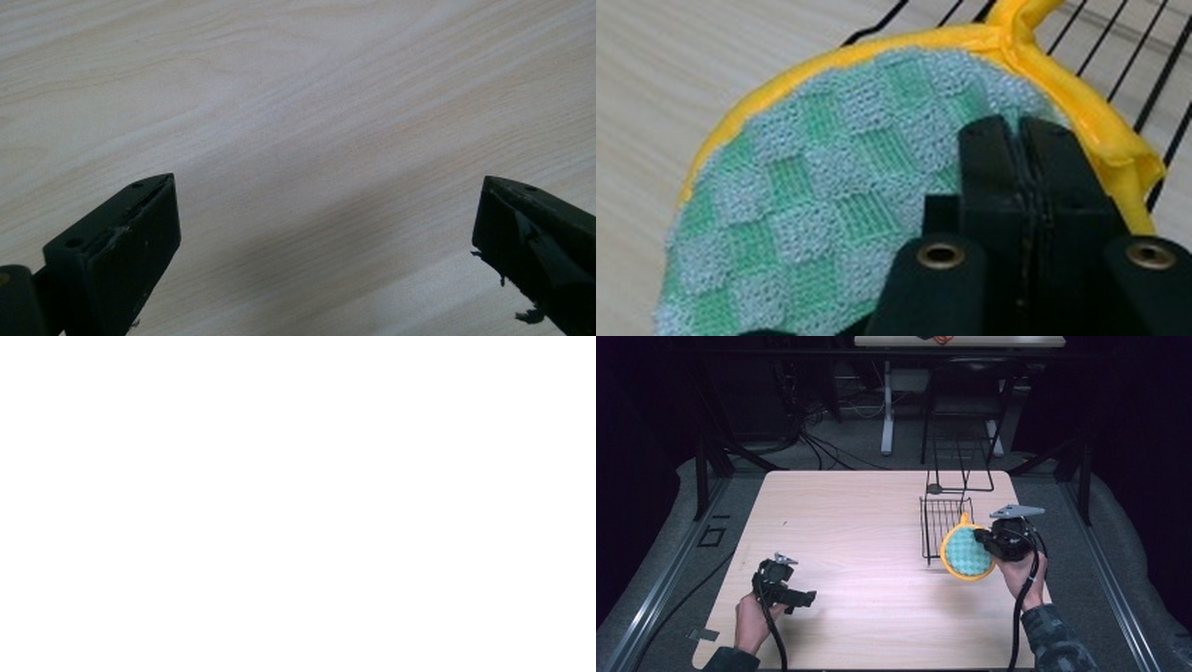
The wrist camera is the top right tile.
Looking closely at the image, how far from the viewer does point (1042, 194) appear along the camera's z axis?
0.262 ft

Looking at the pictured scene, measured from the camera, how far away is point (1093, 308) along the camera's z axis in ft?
0.245

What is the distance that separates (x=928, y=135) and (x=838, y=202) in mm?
21

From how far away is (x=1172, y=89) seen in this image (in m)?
0.291

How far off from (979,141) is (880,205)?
2.4 cm

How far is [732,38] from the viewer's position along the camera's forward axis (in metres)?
0.334

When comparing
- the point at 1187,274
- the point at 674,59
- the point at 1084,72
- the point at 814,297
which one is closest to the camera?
the point at 1187,274

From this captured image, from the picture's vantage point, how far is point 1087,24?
0.316 metres

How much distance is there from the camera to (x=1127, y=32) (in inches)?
12.24

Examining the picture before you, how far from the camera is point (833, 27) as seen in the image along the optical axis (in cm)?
33.1

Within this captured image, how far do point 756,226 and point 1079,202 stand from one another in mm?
63

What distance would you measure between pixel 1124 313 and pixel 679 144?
0.898ft

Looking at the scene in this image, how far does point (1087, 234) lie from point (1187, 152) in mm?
233

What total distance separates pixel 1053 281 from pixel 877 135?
5.1 centimetres

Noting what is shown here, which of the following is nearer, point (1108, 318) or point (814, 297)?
point (1108, 318)

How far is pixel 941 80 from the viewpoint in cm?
11.7

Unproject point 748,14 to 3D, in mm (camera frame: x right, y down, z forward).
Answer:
(-84, -90, 341)

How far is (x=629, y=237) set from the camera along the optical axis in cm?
27.9

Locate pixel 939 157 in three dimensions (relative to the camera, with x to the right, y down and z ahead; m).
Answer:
(0.009, -0.002, 0.111)

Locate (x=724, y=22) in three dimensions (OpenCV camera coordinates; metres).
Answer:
(-0.097, -0.085, 0.340)

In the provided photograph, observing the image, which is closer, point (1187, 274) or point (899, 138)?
point (1187, 274)

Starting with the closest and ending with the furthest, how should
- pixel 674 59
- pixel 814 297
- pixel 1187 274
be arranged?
pixel 1187 274
pixel 814 297
pixel 674 59

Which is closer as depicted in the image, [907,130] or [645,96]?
[907,130]
